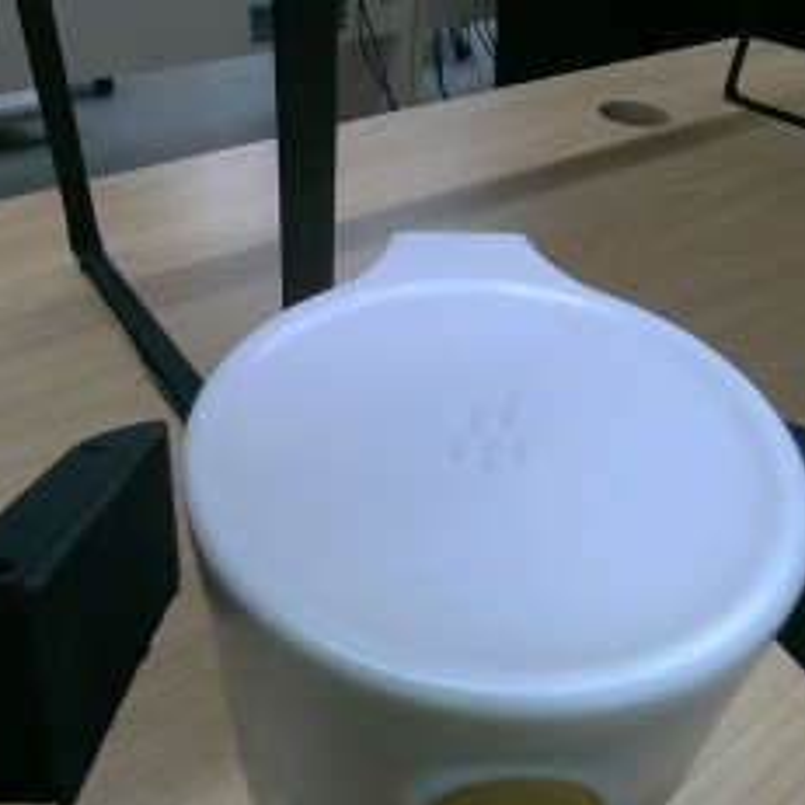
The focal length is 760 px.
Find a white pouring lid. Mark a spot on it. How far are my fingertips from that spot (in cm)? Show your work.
Where the fingertips would meet: at (437, 470), depth ≈ 11.4 cm
White pouring lid: at (500, 493), depth ≈ 6.8 cm
Forward = object depth - fingertip depth = 6.8 - 11.4 = -4.6 cm
Right of the fingertips ≈ 0.2 cm
Down from the fingertips ≈ -0.1 cm
Total distance = √(forward² + right² + down²) = √((-4.6)² + 0.2² + (-0.1)²) = 4.6 cm
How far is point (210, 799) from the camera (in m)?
0.198
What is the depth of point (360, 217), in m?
0.440
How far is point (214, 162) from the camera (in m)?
0.494
